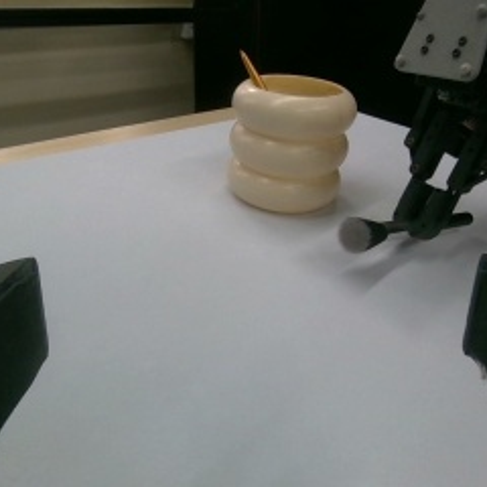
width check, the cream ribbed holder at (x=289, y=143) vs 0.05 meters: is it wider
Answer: yes
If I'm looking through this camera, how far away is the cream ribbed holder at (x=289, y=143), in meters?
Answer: I'd say 0.342 meters.
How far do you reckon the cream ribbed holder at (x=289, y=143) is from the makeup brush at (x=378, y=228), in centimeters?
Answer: approx 10.0 centimeters
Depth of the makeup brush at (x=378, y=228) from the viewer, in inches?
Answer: About 11.3 inches.
